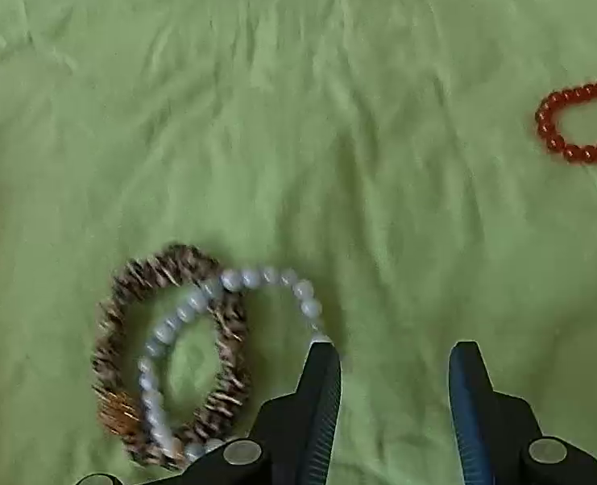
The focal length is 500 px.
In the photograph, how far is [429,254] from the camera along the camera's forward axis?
156 mm

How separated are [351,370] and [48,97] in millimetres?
179

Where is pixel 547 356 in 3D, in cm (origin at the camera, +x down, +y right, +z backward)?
(3.6, 7.5, -13.6)

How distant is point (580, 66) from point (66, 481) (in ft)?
0.882

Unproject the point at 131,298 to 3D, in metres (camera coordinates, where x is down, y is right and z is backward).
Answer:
(0.018, -0.054, -0.153)

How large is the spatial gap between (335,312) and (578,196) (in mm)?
102

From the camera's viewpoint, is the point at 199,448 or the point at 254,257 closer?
the point at 199,448

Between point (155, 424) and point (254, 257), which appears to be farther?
point (254, 257)

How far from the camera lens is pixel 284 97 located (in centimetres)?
18.9

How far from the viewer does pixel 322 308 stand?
0.149 m

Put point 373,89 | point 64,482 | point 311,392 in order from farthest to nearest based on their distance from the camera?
point 373,89 > point 64,482 > point 311,392

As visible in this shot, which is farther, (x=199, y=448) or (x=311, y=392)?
(x=199, y=448)

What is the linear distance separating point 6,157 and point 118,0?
10.6cm

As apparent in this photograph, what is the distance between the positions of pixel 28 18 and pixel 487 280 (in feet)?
0.909

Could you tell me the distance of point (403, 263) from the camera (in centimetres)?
15.5

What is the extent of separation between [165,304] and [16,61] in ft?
0.558

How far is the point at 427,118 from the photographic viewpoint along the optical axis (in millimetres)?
183

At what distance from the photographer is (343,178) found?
0.170m

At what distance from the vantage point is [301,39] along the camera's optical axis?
0.678ft

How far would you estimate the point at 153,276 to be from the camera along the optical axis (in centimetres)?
15.5

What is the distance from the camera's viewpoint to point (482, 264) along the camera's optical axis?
0.503ft

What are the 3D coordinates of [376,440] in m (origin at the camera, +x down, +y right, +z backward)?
(0.055, 0.020, -0.130)

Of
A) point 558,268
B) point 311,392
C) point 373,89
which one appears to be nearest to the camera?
point 311,392
